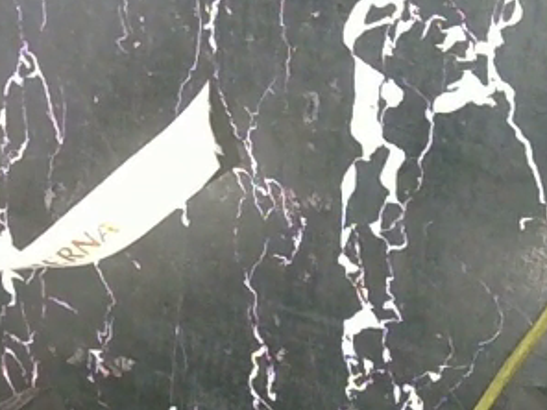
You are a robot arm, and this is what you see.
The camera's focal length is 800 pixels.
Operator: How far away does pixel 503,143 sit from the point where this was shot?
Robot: 9.6 inches
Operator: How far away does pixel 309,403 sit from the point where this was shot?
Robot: 11.6 inches
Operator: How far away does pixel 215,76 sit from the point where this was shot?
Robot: 11.4 inches
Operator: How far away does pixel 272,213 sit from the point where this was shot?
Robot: 11.3 inches
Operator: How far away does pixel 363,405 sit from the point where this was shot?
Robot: 11.2 inches
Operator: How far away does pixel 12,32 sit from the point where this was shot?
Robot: 13.1 inches
